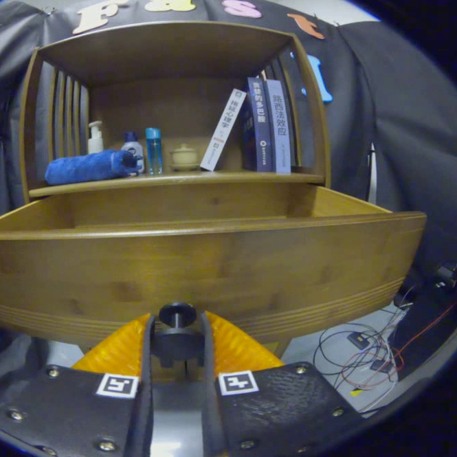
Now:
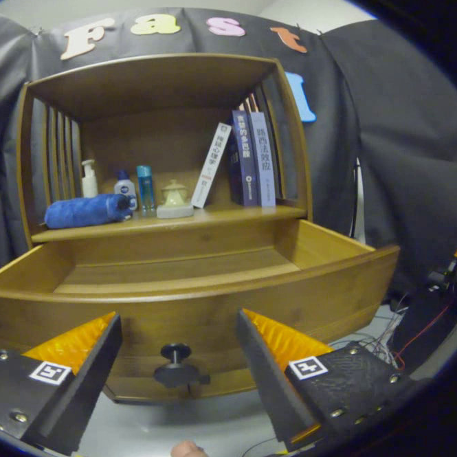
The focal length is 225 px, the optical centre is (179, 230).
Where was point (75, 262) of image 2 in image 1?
[74, 222]
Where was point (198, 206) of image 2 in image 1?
[209, 169]
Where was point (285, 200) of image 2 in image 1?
[301, 167]
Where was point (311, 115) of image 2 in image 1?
[328, 96]
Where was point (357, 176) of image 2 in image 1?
[371, 161]
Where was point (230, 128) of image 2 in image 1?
[245, 94]
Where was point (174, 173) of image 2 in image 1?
[185, 138]
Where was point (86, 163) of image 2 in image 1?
[93, 125]
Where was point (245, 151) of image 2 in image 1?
[260, 116]
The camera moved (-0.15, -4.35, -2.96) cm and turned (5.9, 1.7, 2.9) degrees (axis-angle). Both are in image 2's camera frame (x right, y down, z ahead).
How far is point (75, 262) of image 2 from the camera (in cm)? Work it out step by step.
In image 1: (74, 222)
Lens distortion: too large to triangulate
Depth by eye ~ 49.5 cm
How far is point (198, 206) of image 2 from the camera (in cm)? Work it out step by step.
In image 1: (209, 169)
Lens distortion: too large to triangulate
Depth by eye ~ 55.2 cm
